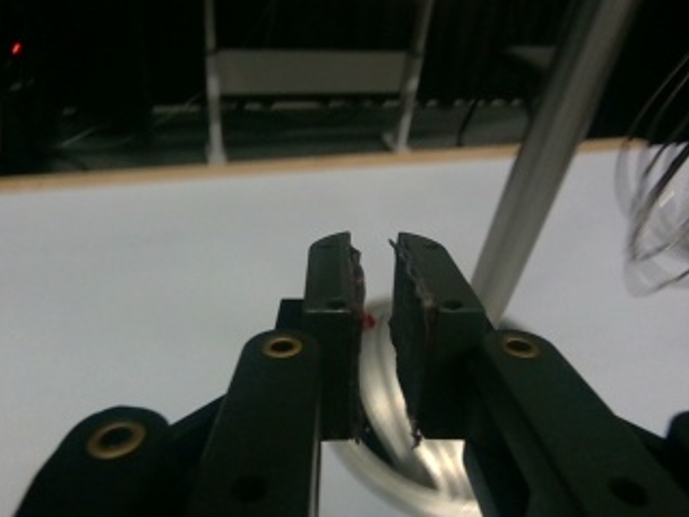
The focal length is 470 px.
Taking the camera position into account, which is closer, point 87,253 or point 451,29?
point 87,253

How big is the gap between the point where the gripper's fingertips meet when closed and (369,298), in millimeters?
197

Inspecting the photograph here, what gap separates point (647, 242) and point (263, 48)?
1.73 m

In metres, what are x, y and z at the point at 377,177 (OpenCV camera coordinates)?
(0.031, -0.076, 0.441)

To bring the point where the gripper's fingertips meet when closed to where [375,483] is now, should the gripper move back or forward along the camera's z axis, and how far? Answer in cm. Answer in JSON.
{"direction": "forward", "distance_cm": 9.5}

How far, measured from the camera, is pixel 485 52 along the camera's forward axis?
221.8cm

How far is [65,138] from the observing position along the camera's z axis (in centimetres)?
174.5

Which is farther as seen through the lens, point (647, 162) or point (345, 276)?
point (647, 162)

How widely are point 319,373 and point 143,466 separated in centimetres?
2.5

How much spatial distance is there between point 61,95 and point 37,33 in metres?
0.24

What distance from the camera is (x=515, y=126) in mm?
2327

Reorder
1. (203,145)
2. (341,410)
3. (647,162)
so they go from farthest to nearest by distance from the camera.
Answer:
(203,145), (647,162), (341,410)

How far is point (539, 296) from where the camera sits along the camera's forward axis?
0.33 metres

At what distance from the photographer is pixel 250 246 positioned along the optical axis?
33.7 cm

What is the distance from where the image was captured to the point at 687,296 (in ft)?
1.15

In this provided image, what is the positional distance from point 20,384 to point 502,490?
247 mm

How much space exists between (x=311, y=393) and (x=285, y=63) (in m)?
1.70

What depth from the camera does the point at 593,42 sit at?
5.65 inches

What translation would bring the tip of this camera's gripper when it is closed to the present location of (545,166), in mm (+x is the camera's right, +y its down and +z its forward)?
(65, -40, 53)

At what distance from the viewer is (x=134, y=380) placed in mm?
238

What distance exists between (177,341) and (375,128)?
6.458 ft

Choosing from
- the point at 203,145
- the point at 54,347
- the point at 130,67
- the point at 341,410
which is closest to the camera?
the point at 341,410

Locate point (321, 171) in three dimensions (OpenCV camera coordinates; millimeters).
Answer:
(-21, -82, 439)

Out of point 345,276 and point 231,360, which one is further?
point 231,360

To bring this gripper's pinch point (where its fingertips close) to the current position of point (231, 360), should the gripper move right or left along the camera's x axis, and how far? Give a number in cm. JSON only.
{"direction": "left", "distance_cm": 6.8}

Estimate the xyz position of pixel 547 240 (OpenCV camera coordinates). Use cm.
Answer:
(16.7, -1.5, 39.0)

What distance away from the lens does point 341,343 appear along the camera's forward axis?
8.0 centimetres
